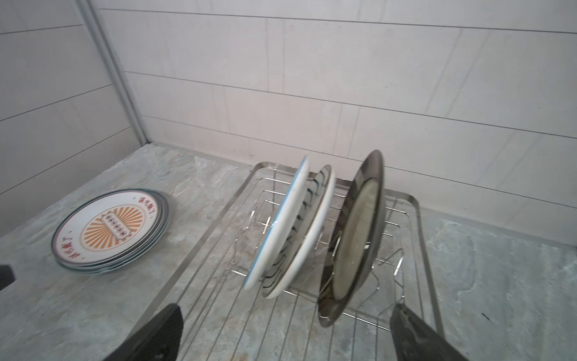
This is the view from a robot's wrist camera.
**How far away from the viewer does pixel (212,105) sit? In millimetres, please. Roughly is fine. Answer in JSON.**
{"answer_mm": 595}

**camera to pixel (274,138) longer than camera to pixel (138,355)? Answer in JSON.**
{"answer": true}

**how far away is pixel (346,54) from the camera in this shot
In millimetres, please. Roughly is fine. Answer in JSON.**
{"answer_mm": 432}

